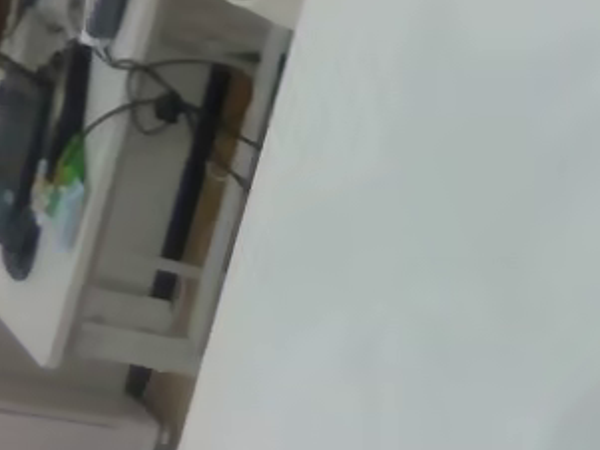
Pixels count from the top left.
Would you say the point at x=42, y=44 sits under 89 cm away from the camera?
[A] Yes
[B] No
B
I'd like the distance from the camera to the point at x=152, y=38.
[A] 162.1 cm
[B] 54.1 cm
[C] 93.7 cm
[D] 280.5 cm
A
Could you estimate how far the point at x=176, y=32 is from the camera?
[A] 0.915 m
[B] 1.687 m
B
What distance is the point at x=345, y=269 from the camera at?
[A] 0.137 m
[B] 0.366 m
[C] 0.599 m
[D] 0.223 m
C
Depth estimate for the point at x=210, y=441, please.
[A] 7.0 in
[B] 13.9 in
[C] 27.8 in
C
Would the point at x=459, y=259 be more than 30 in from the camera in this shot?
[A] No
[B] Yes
A
